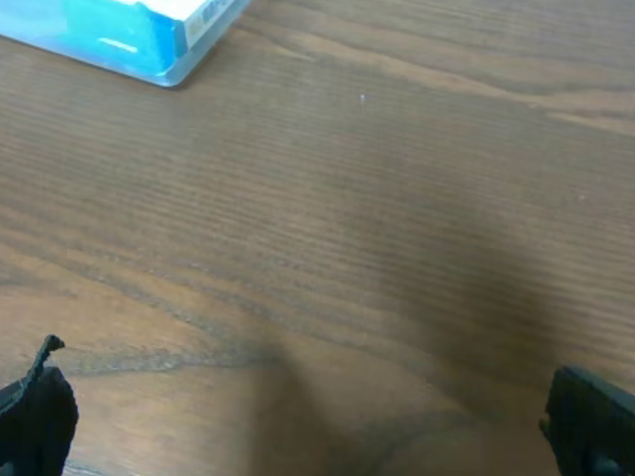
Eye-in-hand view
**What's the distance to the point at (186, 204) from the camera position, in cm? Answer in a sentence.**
Along the camera's viewing axis, the point at (186, 204) is 23.4 cm out.

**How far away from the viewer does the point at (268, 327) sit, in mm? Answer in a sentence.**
From the lens, the point at (268, 327) is about 205 mm away.

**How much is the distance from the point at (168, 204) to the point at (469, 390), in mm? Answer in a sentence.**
The distance separating the point at (168, 204) and the point at (469, 390) is roughly 156 mm.

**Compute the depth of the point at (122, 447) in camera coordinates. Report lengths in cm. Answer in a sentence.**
Seen from the camera, the point at (122, 447) lies at a depth of 17.7 cm.

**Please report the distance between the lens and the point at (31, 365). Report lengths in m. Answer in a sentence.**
Along the camera's viewing axis, the point at (31, 365) is 0.189 m out.

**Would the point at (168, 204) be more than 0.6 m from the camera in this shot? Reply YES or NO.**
NO.

